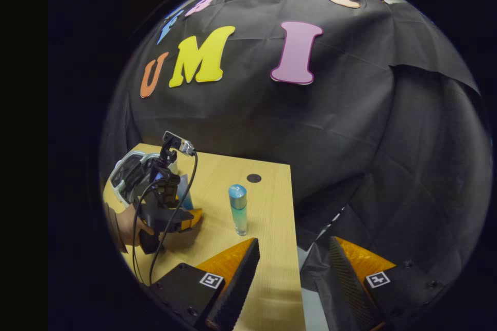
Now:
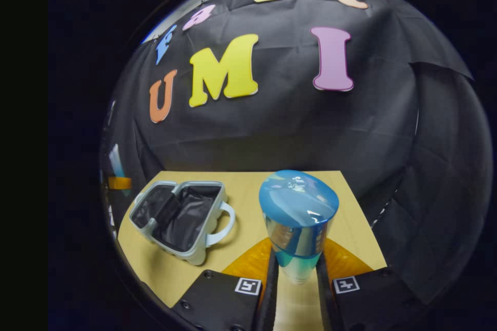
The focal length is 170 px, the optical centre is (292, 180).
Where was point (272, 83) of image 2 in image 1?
[235, 72]
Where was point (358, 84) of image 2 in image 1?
[319, 79]
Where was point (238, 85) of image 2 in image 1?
[207, 71]
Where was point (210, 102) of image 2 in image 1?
[184, 84]
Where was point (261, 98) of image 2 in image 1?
[223, 85]
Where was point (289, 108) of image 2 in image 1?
[247, 97]
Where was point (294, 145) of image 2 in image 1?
[246, 133]
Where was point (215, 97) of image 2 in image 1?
[188, 80]
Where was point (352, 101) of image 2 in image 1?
[312, 97]
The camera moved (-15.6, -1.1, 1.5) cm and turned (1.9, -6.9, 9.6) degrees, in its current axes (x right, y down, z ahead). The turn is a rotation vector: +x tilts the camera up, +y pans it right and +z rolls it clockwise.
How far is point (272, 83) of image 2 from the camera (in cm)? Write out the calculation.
In image 1: (235, 72)
Lens distortion: too large to triangulate
Estimated depth ≈ 55.0 cm
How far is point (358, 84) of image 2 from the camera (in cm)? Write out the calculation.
In image 1: (319, 79)
Lens distortion: too large to triangulate
Estimated depth ≈ 55.6 cm
